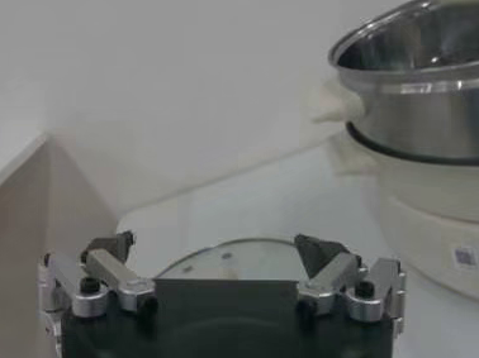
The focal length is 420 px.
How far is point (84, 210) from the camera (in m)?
0.81
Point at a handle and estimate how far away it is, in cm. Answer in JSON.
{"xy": [337, 105], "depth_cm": 36.6}
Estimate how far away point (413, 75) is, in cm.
29.2
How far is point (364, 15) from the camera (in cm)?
67.8
